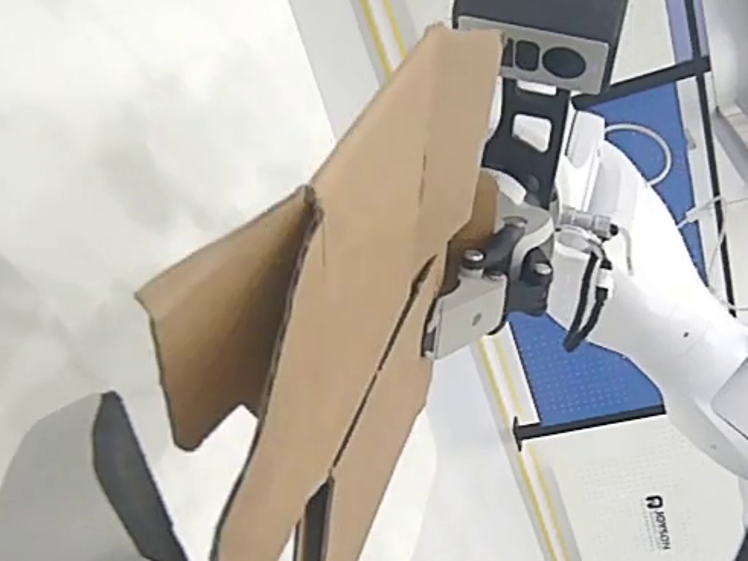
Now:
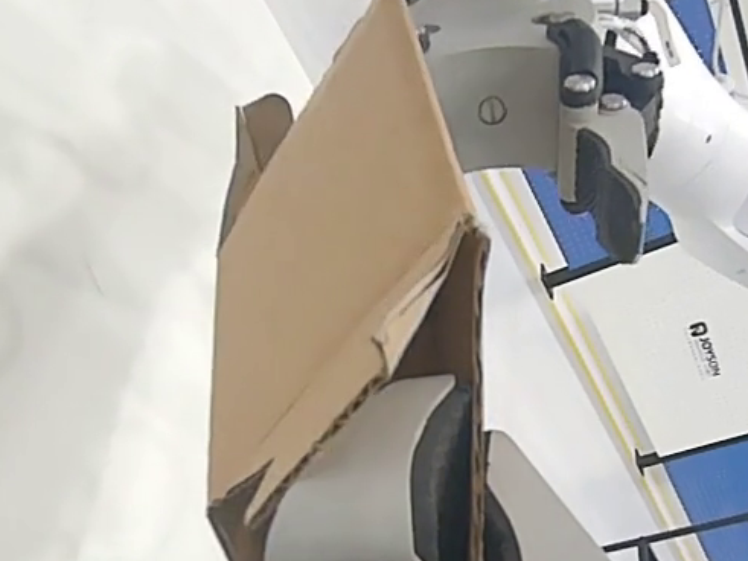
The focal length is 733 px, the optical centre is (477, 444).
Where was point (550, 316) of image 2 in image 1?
[516, 467]
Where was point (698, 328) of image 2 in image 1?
[654, 501]
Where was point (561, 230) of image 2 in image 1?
[538, 388]
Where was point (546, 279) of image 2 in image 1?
[517, 432]
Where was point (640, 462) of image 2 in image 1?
out of view
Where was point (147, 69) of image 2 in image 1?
[249, 207]
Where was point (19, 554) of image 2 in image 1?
out of view
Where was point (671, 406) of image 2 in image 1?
out of view
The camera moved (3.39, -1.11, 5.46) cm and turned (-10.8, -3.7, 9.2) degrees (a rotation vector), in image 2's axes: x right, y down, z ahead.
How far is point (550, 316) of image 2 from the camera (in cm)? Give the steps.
Match in image 1: (516, 467)
Lens distortion: small
Corrected for the turn = (516, 467) rotated by (10.8, 3.7, -9.2) degrees = (556, 318)
Shift in x = 556 - 550 = 6 px, too small to triangulate
Estimated depth ≈ 349.1 cm
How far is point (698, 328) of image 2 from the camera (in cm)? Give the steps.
Match in image 1: (654, 501)
Lens distortion: small
Corrected for the turn = (654, 501) rotated by (10.8, 3.7, -9.2) degrees = (702, 329)
Shift in x = 702 - 698 = 4 px, too small to triangulate
Estimated depth ≈ 366.6 cm
